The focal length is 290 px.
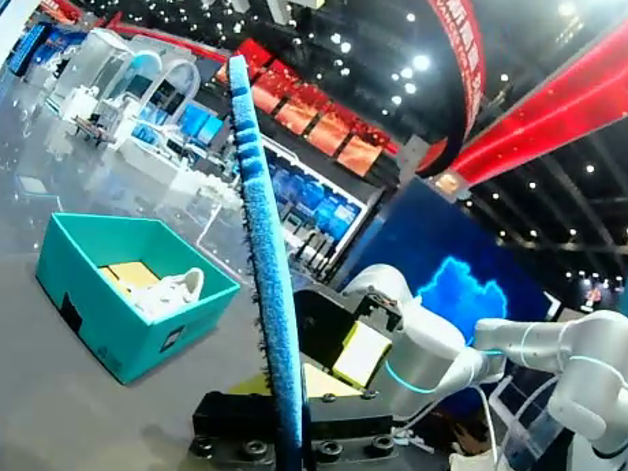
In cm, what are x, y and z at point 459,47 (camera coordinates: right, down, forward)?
(221.1, -293.6, 331.7)

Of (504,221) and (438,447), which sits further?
(504,221)

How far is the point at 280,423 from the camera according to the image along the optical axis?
0.217ft

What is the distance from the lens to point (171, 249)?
699 millimetres

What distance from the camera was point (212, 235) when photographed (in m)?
4.244

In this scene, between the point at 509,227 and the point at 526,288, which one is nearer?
the point at 526,288

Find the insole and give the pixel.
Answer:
(269,346)

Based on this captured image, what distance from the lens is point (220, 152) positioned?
22.714 ft

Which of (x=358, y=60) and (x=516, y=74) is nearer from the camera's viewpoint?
(x=516, y=74)

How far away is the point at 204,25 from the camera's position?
241.54 inches

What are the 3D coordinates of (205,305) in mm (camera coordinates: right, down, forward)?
(-204, 128, 504)

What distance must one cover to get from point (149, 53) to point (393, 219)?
6.286 metres

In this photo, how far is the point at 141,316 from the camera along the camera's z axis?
13.10 inches

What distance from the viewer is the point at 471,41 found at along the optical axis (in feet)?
10.697

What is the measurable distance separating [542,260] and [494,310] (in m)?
6.181

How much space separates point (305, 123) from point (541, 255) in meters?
7.289

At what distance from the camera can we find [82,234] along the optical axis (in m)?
0.443

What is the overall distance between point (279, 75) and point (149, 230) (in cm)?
757.0
